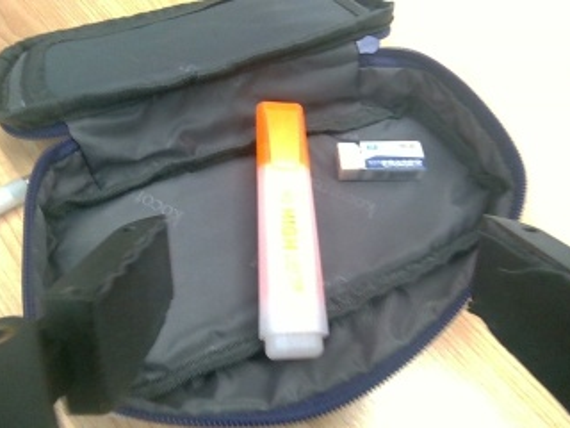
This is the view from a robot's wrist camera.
To find the eraser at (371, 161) in a copy of this photo rotated 180 degrees, should you look on the right or left?

Left.

If the camera were level and pointing due north, would the eraser be toward the east or west?

East.

